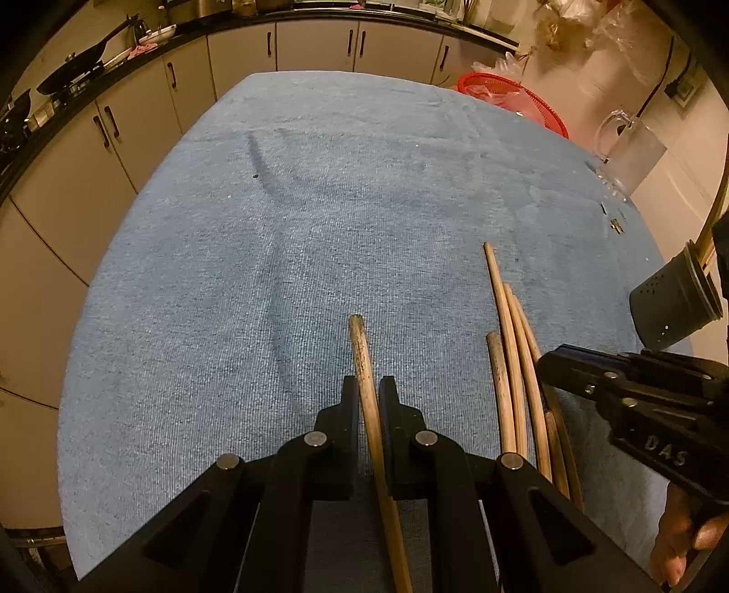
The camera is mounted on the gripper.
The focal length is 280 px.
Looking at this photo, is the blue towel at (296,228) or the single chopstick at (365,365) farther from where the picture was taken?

The blue towel

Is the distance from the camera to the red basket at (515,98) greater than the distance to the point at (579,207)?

Yes

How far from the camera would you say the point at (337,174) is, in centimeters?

18.8 cm

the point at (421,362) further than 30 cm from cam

No

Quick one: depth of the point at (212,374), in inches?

4.7 in

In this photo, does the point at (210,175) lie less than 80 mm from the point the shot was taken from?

No

